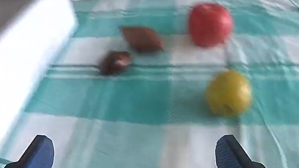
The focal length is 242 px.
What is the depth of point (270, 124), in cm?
22.4
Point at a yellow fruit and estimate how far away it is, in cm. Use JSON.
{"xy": [229, 92], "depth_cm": 22.7}
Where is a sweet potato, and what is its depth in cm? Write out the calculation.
Position in the image: (141, 38)
Opposite edges: (141, 26), (141, 53)
Size in pixels = 53 - 26 = 27 px
Actual size ~ 3.9 cm
Depth = focal length * actual size / size in pixels = 242 * 3.9 / 27 = 35.0 cm
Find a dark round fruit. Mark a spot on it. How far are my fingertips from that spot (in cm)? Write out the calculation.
Where the fingertips would meet: at (135, 140), depth ~ 12.9 cm
Dark round fruit: at (116, 62), depth ~ 31.2 cm
Ahead = object depth - fingertip depth = 31.2 - 12.9 = 18.3 cm
Right of the fingertips ~ -2.4 cm
Down from the fingertips ~ -5.1 cm
Straight-line distance = sqrt(ahead**2 + right**2 + down**2) = sqrt(18.3**2 + (-2.4)**2 + (-5.1)**2) = 19.1 cm
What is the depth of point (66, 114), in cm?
28.9
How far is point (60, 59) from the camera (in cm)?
38.2
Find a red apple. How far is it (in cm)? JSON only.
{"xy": [210, 25], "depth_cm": 31.7}
